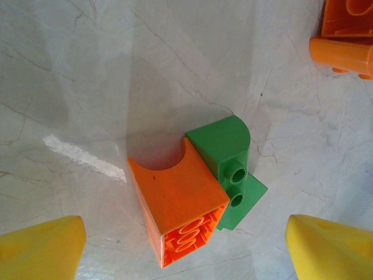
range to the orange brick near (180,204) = 3.6 in.
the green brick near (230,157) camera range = 3.8 in.
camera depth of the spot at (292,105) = 5.8 in.
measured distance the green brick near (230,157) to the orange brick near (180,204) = 1.1 in.
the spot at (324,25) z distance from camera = 4.8 in.
